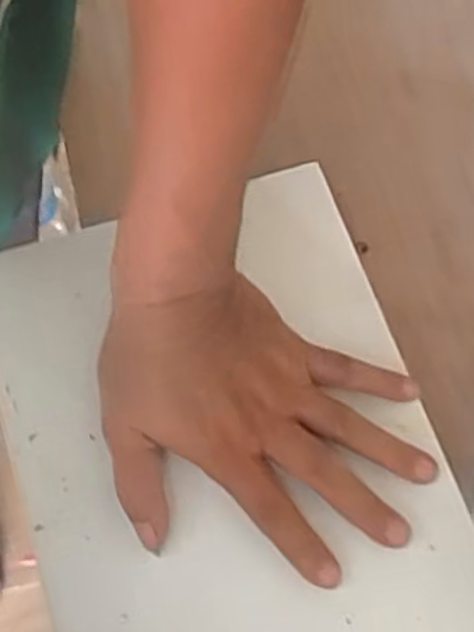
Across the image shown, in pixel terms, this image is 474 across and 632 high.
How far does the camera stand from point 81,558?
1.225ft

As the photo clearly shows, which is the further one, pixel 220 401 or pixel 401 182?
pixel 401 182

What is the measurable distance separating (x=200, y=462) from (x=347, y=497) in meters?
0.071

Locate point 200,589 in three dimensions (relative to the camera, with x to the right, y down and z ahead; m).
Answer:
(-0.017, 0.130, 0.371)

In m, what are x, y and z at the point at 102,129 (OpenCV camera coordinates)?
(-0.085, -0.117, 0.509)

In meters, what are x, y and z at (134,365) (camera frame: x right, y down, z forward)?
(-0.049, 0.024, 0.380)

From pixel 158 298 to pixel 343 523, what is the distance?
5.57 inches

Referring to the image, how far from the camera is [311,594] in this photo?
1.213 feet

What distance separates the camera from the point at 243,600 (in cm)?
37.0

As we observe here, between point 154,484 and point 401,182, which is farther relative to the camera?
point 401,182

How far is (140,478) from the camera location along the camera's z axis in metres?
0.372

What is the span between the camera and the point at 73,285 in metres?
0.428

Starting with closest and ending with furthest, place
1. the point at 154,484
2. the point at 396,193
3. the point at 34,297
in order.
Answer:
the point at 154,484, the point at 34,297, the point at 396,193

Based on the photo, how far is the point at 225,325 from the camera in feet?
1.264

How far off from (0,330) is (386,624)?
0.242 metres

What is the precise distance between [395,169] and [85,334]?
8.11 inches

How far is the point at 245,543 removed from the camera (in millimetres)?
378

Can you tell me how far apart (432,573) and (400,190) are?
218 millimetres

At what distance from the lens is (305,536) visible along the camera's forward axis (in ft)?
1.212

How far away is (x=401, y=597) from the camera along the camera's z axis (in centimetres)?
37.4

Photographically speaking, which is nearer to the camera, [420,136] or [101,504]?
[101,504]

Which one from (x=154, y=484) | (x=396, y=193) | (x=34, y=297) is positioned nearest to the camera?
(x=154, y=484)

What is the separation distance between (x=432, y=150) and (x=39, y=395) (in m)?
0.271
